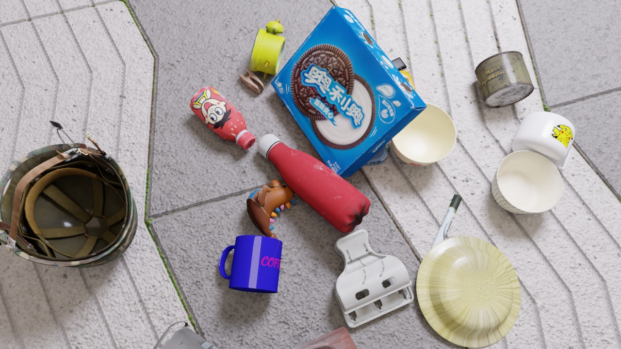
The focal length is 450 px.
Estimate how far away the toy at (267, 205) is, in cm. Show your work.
Opposite edges: (279, 181), (257, 228)
Physical span parallel to the image plane ≈ 9.3 cm
Span in the image = √((279 − 257)² + (228 − 181)²) = 52 px
Depth = focal length × physical span ÷ span in the image = 450 × 9.3 ÷ 52 = 80.5 cm
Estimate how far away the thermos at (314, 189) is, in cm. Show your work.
Opposite edges: (261, 138), (361, 221)
Physical span parallel to the image plane ≈ 23.1 cm
Span in the image = √((361 − 261)² + (221 − 138)²) = 130 px
Depth = focal length × physical span ÷ span in the image = 450 × 23.1 ÷ 130 = 80.0 cm
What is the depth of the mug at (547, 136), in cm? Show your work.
Opposite edges: (518, 127), (572, 146)
Physical span parallel to the image plane ≈ 10.4 cm
Span in the image = √((572 − 518)² + (146 − 127)²) = 57 px
Depth = focal length × physical span ÷ span in the image = 450 × 10.4 ÷ 57 = 82.1 cm
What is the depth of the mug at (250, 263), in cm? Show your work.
Opposite edges: (219, 263), (280, 263)
Physical span parallel to the image plane ≈ 10.3 cm
Span in the image = 280 − 219 = 61 px
Depth = focal length × physical span ÷ span in the image = 450 × 10.3 ÷ 61 = 76.0 cm
